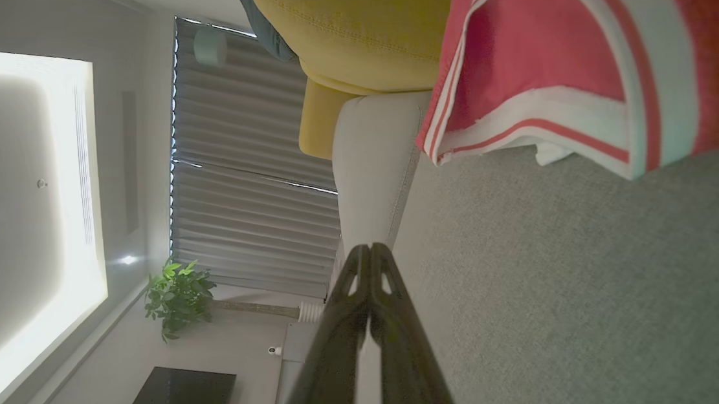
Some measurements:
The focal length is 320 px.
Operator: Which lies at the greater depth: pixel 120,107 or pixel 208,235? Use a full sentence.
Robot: From the camera's viewpoint, the farther of pixel 120,107 and pixel 208,235 is pixel 208,235.
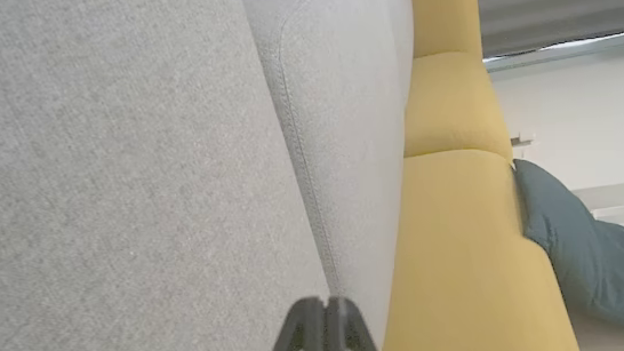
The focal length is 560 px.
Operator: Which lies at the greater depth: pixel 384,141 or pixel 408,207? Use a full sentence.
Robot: From the camera's viewpoint, the farther of pixel 384,141 and pixel 408,207 is pixel 408,207.
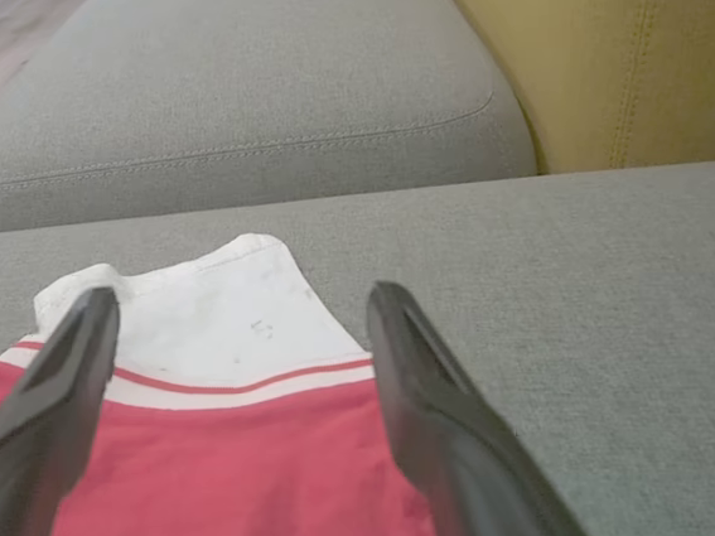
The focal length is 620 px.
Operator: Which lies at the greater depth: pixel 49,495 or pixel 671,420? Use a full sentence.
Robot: From the camera's viewpoint, the farther of pixel 49,495 and pixel 671,420 is pixel 671,420.
